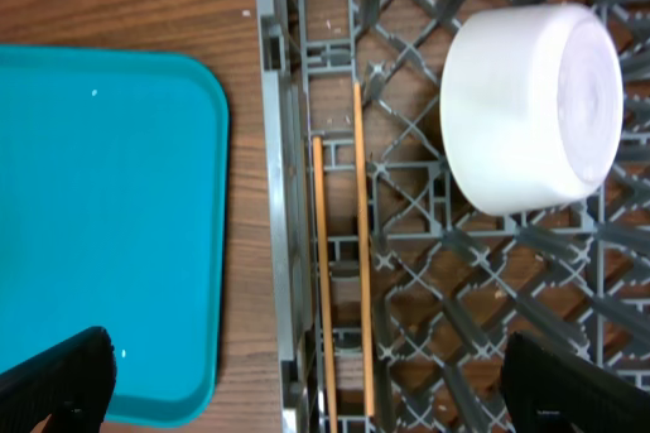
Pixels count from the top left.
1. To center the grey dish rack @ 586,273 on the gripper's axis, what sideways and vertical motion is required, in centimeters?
Move 20.2 cm to the right and 9.7 cm down.
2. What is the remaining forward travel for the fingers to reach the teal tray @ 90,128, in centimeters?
Roughly 26.1 cm ahead of the tips.
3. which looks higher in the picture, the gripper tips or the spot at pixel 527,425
In the picture, the gripper tips appear higher than the spot at pixel 527,425.
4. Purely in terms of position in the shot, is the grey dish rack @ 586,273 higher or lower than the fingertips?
The grey dish rack @ 586,273 is higher in the shot.
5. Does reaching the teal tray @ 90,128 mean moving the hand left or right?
I'd say left.
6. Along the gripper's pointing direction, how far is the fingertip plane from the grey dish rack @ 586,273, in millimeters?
178 mm more.
